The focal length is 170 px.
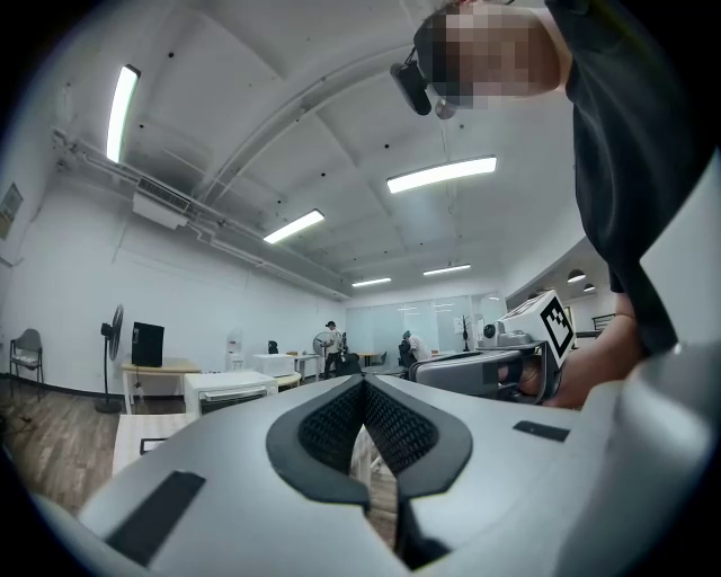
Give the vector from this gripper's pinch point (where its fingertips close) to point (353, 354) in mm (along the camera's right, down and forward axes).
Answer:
(-115, 889, 2324)

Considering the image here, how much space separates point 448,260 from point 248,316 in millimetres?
5881

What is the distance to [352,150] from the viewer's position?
77.47 inches

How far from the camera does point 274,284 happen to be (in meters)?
3.98

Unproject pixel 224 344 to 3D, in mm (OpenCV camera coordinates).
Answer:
(-2628, 1035, 2713)

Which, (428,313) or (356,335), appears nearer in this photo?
(428,313)

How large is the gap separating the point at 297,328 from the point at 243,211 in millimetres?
3128

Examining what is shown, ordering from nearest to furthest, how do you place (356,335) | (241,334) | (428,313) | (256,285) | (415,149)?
(415,149), (241,334), (256,285), (428,313), (356,335)

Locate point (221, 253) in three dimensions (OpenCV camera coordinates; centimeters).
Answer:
(-284.3, -78.0, 287.7)

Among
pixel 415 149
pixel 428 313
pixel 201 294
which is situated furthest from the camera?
pixel 428 313

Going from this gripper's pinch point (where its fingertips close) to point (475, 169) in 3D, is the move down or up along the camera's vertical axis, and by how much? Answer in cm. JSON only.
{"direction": "up", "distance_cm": 131.9}

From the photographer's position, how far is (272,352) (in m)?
3.28

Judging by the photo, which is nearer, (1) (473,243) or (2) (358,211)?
(2) (358,211)

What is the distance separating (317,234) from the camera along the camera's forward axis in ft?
12.99

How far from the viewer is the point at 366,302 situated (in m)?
6.13

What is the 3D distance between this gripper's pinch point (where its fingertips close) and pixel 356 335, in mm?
6000

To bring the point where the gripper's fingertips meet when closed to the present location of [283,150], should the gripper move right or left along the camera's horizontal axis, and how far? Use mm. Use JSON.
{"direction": "left", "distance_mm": 1074}

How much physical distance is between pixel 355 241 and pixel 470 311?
385.1cm

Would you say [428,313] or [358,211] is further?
[428,313]

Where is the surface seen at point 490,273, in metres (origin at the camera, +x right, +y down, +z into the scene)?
(4.012, -0.548, 4.493)

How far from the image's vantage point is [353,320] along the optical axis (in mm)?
6160

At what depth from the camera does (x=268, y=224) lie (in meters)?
3.35

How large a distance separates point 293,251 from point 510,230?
17.628ft

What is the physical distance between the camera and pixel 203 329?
2.42 metres

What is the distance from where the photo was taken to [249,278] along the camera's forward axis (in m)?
3.41

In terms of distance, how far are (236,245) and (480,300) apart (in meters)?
6.39

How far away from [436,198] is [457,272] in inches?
115.15
